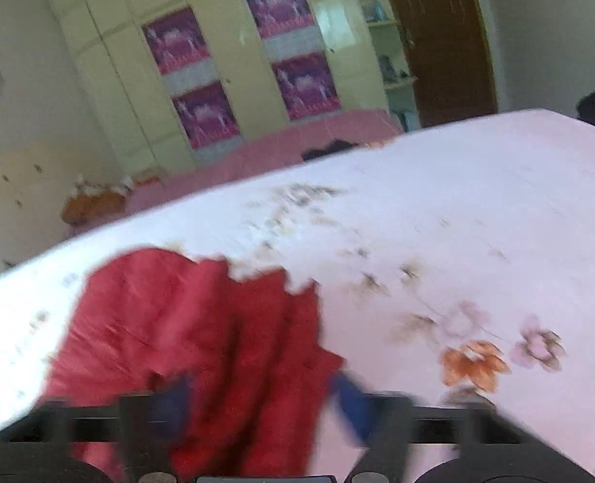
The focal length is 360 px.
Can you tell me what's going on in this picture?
A gripper is held over a pale, flower-patterned surface with a piece of crumpled cloth on it, in a room with cupboards and a door in the background.
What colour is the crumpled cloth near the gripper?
Red
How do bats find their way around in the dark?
Many bats make high-pitched calls and listen for the echoes.
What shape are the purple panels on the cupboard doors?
Rectangular
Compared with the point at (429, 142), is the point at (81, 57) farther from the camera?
yes
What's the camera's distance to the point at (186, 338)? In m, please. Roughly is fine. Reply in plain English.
0.26 meters.
